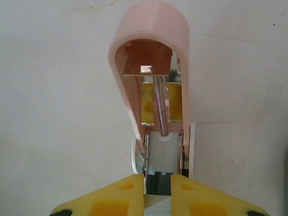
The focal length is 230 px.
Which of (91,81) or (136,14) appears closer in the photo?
(136,14)

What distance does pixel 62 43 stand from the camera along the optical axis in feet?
0.46

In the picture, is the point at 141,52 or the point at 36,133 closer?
the point at 141,52

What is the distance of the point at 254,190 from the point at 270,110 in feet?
0.13

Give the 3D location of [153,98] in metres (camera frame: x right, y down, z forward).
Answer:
(0.004, -0.003, 0.084)

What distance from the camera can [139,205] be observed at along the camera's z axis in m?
0.07

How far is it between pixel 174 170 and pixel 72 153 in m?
0.06

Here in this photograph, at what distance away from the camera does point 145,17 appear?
6.0 cm

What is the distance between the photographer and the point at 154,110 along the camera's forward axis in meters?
0.09

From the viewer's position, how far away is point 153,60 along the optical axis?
66 mm

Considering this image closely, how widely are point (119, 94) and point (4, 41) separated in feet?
0.29

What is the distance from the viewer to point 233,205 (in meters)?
0.07

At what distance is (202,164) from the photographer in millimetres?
115

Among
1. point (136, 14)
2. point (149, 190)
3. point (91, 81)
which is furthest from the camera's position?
point (91, 81)

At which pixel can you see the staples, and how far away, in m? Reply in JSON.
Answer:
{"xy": [157, 214], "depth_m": 0.093}

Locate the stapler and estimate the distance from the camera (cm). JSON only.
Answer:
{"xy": [157, 82], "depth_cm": 7.5}

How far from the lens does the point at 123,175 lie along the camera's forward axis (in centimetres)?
12.4

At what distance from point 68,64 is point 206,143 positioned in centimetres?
9.2

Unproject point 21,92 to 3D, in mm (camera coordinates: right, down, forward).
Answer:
(-76, -10, 143)
